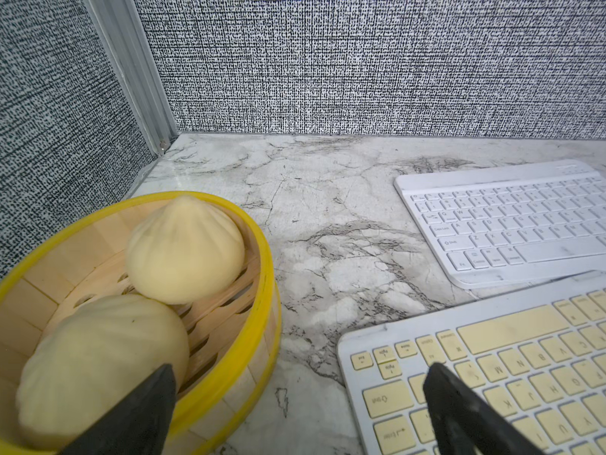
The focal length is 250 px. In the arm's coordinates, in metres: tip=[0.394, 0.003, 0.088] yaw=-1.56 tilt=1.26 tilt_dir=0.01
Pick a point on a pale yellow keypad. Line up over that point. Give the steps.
Pale yellow keypad: pixel (386, 399)
Going straight down, the gripper lands at: (297, 424)
Error right in the picture ≈ 0.055 m
Error up in the picture ≈ 0.012 m
Picture right, in the arm's axes = (cos(yaw), sin(yaw)) = (cos(-1.56), sin(-1.56)) = (0.011, -1.000)
Picture up, in the arm's axes = (-sin(yaw), cos(yaw)) = (1.000, 0.011)
Move = error right * picture right + error up * picture up = 0.055 * (0.011, -1.000) + 0.012 * (1.000, 0.011) = (0.013, -0.055) m
Goal = tip + move = (0.394, 0.003) + (0.013, -0.055) = (0.407, -0.052) m
Distance to move = sqrt(0.013^2 + (-0.055)^2) = 0.057 m
Lined up before moving (within 0.02 m)? 0.057 >= 0.02, so no
